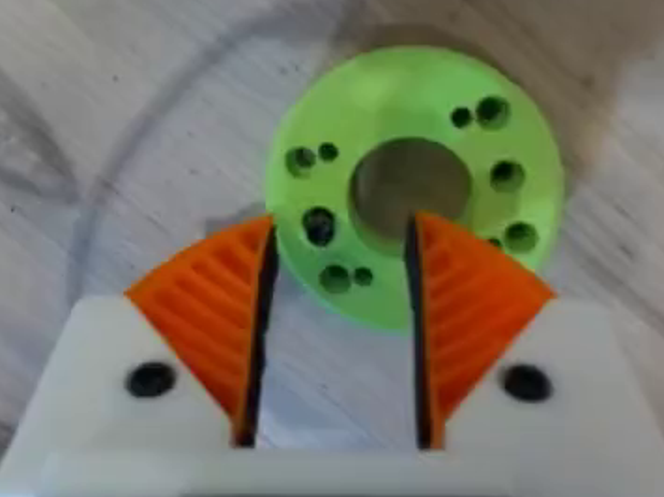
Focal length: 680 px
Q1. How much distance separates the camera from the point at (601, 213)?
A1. The camera is 8.7 in from the point at (601, 213).

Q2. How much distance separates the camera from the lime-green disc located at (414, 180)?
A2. The camera is 8.8 in from the lime-green disc located at (414, 180).

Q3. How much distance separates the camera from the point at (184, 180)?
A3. The camera is 9.0 in from the point at (184, 180).

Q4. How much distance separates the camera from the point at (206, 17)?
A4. The camera is 8.3 in from the point at (206, 17).

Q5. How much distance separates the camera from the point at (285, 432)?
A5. The camera is 10.1 in from the point at (285, 432).

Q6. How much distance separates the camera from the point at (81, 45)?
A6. The camera is 8.6 in from the point at (81, 45).

